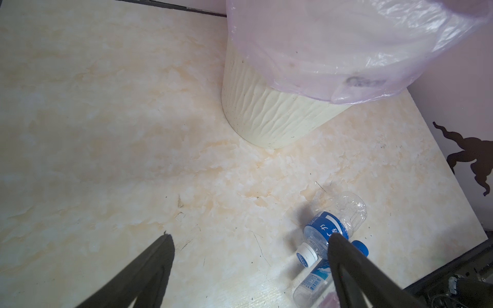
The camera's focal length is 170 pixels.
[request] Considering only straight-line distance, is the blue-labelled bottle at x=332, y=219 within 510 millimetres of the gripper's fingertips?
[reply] yes
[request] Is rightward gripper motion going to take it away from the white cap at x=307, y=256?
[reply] no
